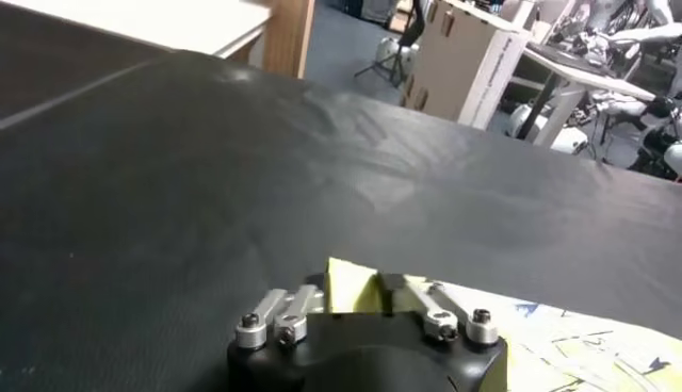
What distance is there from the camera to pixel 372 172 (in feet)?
1.193

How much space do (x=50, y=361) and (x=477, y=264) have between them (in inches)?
10.92

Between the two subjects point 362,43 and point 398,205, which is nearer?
point 398,205

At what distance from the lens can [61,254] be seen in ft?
0.670

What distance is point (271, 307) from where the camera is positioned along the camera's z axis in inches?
7.10

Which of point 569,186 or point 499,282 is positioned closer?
point 499,282

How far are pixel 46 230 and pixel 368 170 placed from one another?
0.262 meters

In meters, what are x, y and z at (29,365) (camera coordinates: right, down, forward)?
(-0.141, 0.076, 0.157)

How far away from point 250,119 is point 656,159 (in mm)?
2279

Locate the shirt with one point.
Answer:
(350, 288)

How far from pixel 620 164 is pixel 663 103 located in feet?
7.028

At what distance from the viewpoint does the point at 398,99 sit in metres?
3.129

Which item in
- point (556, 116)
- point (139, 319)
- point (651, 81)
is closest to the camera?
point (139, 319)

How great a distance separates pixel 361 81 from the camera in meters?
3.282

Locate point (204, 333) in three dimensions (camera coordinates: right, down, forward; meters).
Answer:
(-0.074, 0.074, 0.188)

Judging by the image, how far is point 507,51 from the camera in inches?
41.09

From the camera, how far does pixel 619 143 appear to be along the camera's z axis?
11.642 feet

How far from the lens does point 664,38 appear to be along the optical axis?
2115 millimetres
